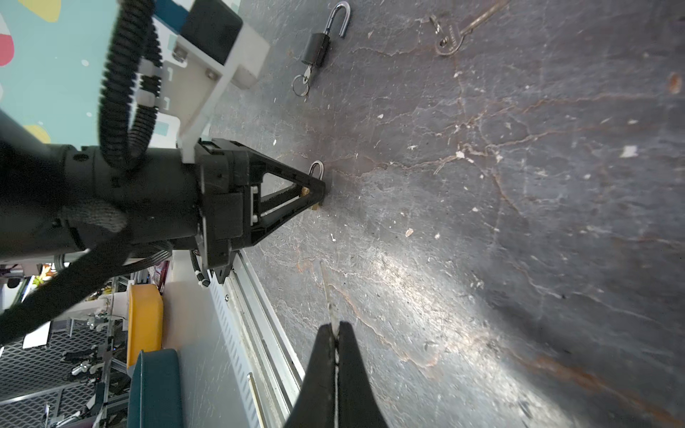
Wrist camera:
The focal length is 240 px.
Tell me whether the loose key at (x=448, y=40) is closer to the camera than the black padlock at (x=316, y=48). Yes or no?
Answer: yes
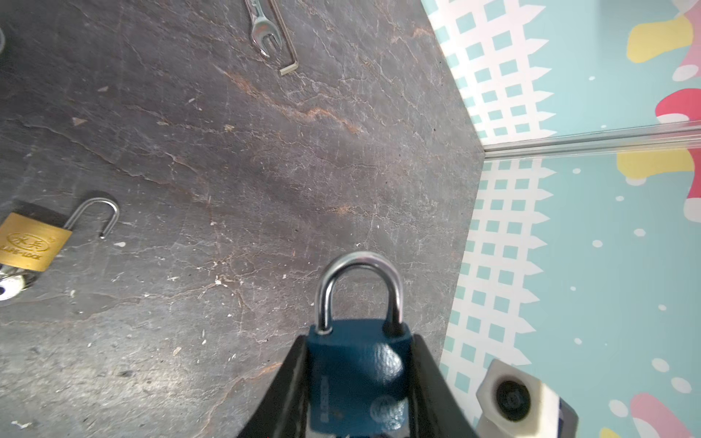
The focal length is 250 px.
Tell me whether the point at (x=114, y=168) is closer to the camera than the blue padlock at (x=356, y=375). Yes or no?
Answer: no
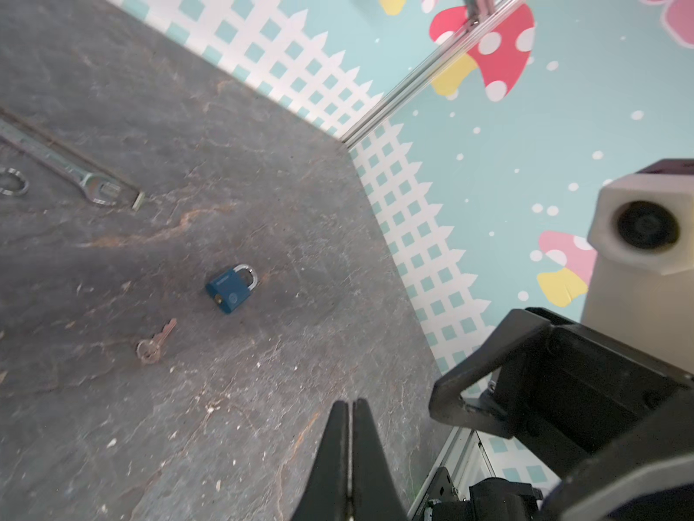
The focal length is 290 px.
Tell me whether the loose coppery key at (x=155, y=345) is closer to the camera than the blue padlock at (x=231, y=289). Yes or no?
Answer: yes
